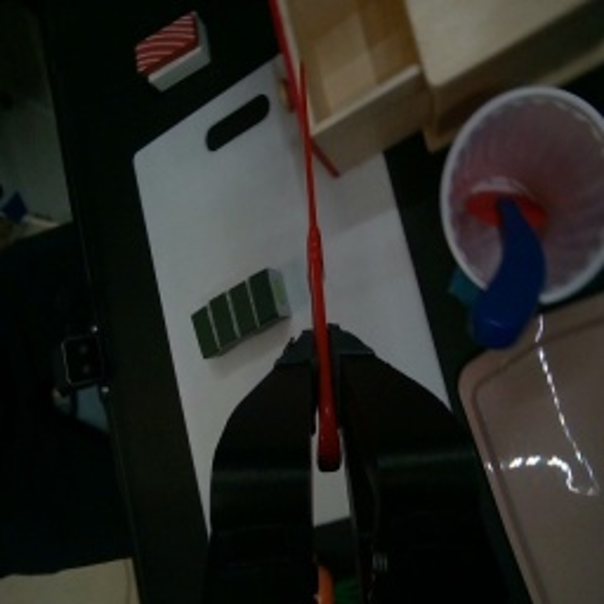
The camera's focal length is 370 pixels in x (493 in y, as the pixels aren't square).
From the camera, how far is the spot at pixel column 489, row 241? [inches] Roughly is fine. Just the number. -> 11
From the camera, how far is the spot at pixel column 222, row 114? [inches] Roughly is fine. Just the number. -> 16
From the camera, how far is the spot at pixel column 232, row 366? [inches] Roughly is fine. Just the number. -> 16
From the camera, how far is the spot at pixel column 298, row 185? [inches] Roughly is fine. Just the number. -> 15
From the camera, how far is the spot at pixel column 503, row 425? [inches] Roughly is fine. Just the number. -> 13
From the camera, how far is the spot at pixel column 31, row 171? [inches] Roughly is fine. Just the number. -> 37
